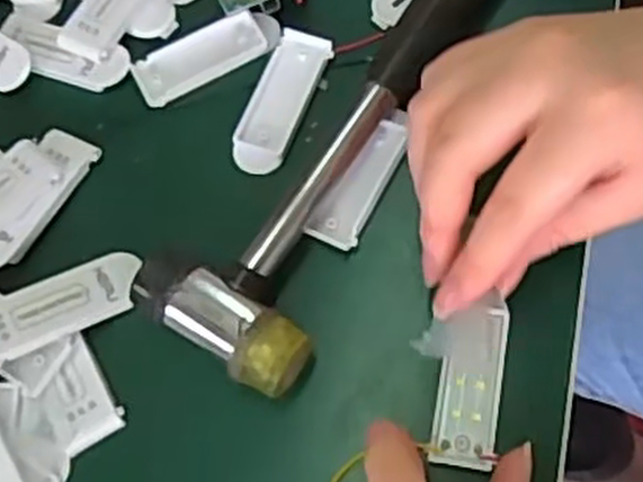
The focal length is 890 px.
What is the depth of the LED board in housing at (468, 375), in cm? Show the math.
Endpoints: (477, 303), (469, 471)
Real span ~ 5.4 cm
Span in pixels = sqrt((477 - 469)**2 + (471 - 303)**2) = 168 px
Distance = focal length * real span / span in pixels = 890 * 5.4 / 168 = 28.6 cm
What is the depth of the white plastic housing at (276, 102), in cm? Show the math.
Endpoints: (311, 34), (245, 174)
Real span ~ 5.8 cm
Span in pixels = sqrt((311 - 245)**2 + (174 - 34)**2) = 155 px
Distance = focal length * real span / span in pixels = 890 * 5.8 / 155 = 33.3 cm
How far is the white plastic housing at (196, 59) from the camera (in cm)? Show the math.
Endpoints: (139, 90), (275, 21)
Real span ~ 6.0 cm
Span in pixels = sqrt((275 - 139)**2 + (90 - 21)**2) = 153 px
Distance = focal length * real span / span in pixels = 890 * 6.0 / 153 = 34.9 cm
